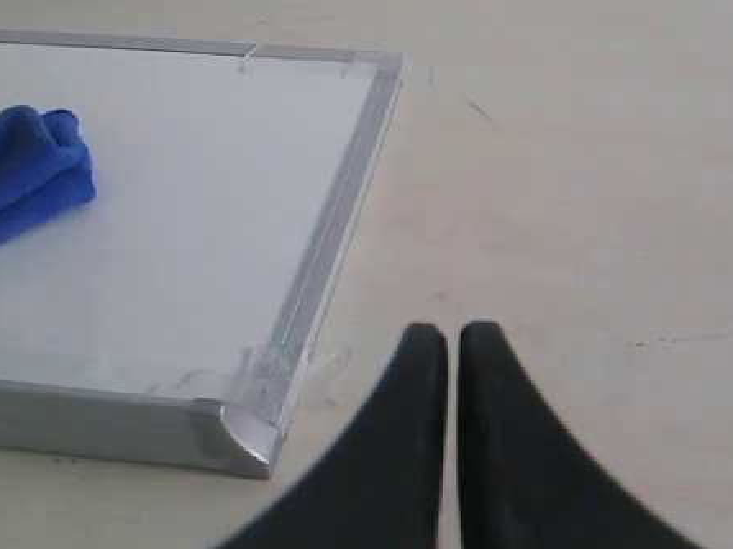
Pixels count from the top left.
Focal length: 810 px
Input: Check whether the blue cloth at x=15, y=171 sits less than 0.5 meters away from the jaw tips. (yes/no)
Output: Yes.
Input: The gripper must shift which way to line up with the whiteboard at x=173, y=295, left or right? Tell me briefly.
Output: Measured against the claw, the whiteboard at x=173, y=295 lies left.
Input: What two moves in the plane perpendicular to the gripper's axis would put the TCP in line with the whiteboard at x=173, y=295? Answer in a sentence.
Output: It's 0.123 meters left and 0.104 meters down in the gripper's frame.
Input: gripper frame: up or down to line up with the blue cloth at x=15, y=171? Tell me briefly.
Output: Go down.
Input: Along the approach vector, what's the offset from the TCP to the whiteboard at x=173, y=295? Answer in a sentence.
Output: Depth-wise, along the approach, the whiteboard at x=173, y=295 lies in front of the fingers by 0.209 meters.
